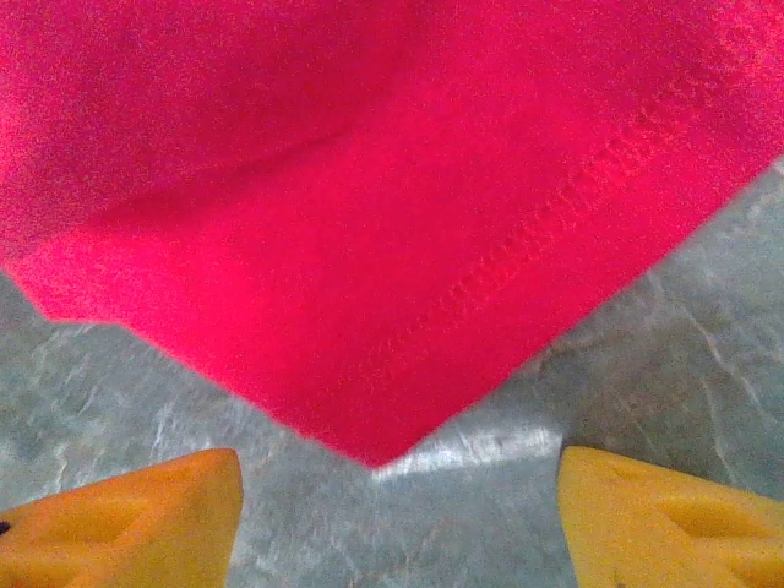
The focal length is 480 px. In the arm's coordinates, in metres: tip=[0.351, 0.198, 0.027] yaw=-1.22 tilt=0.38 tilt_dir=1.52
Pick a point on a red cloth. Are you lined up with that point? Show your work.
Red cloth: pixel (352, 205)
Where the gripper would land: (409, 450)
Error right in the image ≈ -0.012 m
Error up in the image ≈ 0.049 m
Image right, in the arm's axes = (cos(yaw), sin(yaw)) = (cos(-1.22), sin(-1.22)) = (0.344, -0.939)
Image up, in the arm's axes = (-sin(yaw), cos(yaw)) = (0.939, 0.344)
Move = error right × image right + error up × image up = -0.012 × (0.344, -0.939) + 0.049 × (0.939, 0.344) = (0.042, 0.028) m
New position = tip + move = (0.351, 0.198) + (0.042, 0.028) = (0.393, 0.226) m
Length of the move = √(0.042² + 0.028²) = 0.050 m
Lined up (within 0.02 m)? 0.050 ≥ 0.02, so no
